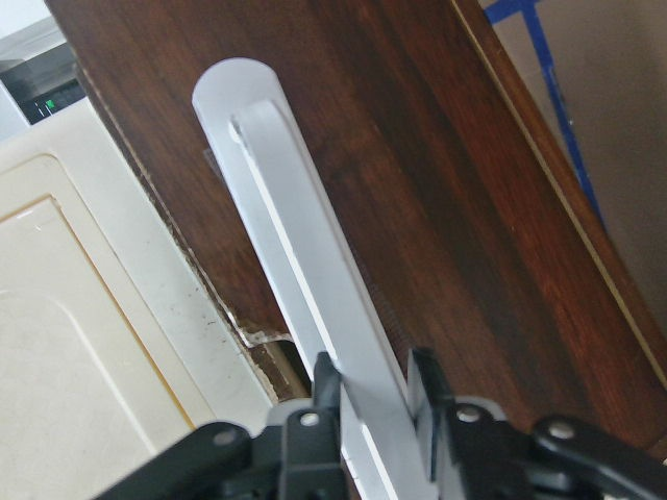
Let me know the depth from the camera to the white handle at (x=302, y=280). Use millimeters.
147 millimeters
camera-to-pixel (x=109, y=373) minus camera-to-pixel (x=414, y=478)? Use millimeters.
93 millimeters
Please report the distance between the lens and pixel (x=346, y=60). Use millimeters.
250 millimeters
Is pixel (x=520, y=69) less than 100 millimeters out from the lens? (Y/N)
N
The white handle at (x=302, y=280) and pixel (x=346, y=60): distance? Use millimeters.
148 millimeters
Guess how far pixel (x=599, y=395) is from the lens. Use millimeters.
270 millimeters
